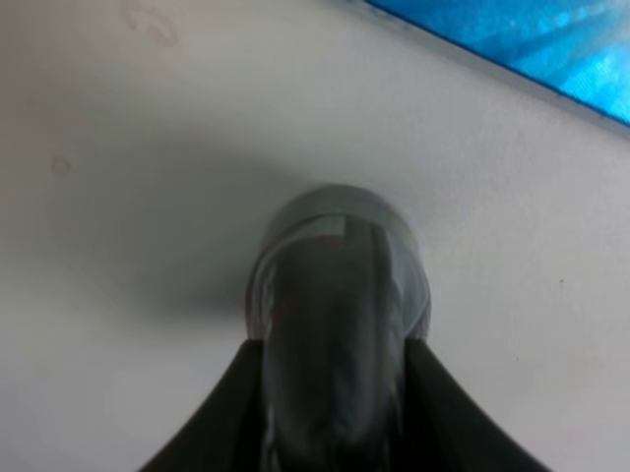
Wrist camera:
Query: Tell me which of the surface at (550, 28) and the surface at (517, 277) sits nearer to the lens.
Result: the surface at (550, 28)
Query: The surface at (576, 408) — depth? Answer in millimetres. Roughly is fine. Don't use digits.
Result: one hundred ninety-five millimetres
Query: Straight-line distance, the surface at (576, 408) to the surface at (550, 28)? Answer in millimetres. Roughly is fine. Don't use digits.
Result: one hundred thirty-one millimetres
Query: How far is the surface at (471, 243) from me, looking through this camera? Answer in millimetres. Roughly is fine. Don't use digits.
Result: one hundred seventy-six millimetres
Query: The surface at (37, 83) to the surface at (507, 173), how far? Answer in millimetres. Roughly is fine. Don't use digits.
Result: one hundred thirty-three millimetres
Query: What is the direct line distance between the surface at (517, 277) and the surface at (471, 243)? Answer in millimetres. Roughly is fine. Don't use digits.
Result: eighteen millimetres
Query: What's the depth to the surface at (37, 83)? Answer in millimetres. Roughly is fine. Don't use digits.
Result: one hundred sixty-seven millimetres
